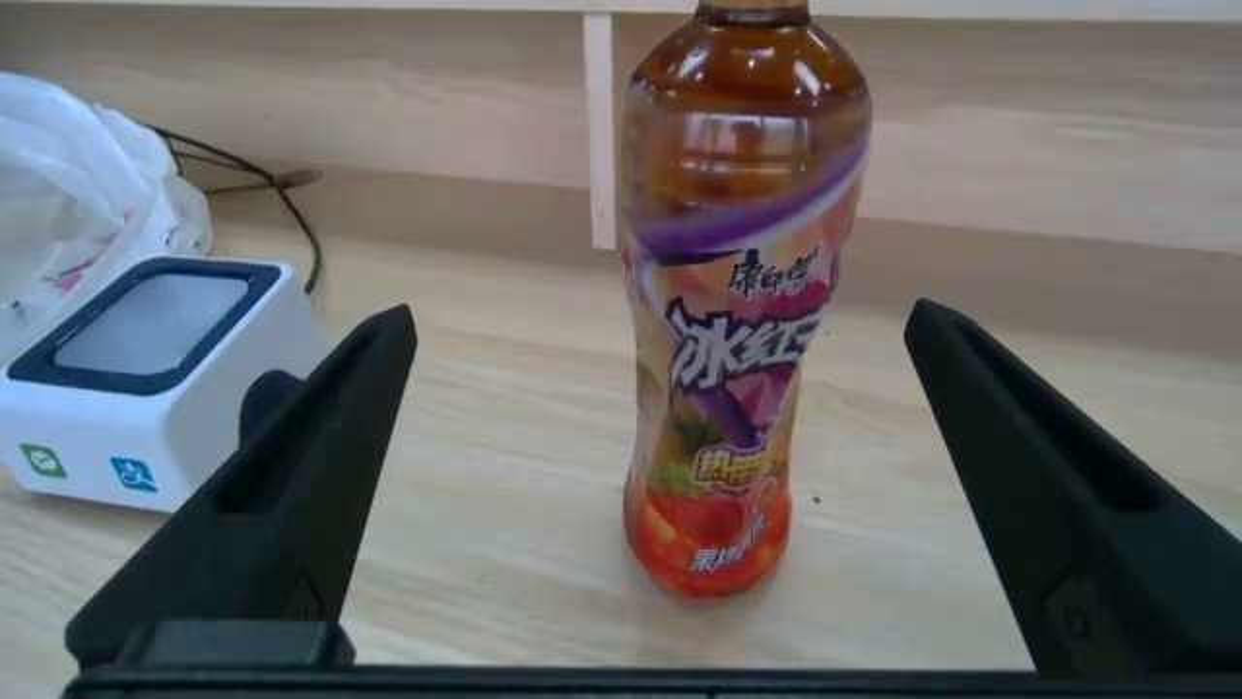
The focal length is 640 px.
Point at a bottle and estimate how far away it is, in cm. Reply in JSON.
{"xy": [734, 292], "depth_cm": 14.7}
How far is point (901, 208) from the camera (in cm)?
45.1
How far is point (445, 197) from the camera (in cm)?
52.9
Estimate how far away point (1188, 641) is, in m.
0.061
